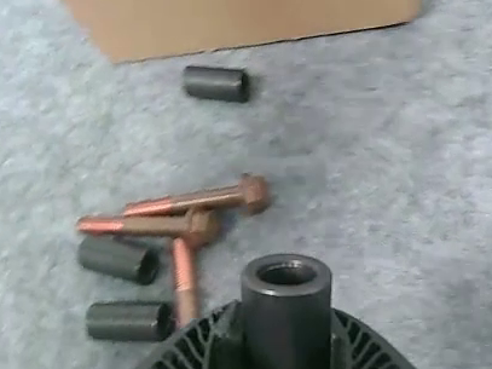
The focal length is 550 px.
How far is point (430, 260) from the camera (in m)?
0.24
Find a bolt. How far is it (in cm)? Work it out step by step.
Position in the image: (197, 228)
Edge pixels: (76, 229), (219, 229)
Span in the image = 219 - 76 = 143 px
Real span ≈ 7.2 cm
Depth = focal length * real span / span in the image = 550 * 7.2 / 143 = 27.7 cm
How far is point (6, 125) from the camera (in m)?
0.33
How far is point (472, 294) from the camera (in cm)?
23.4
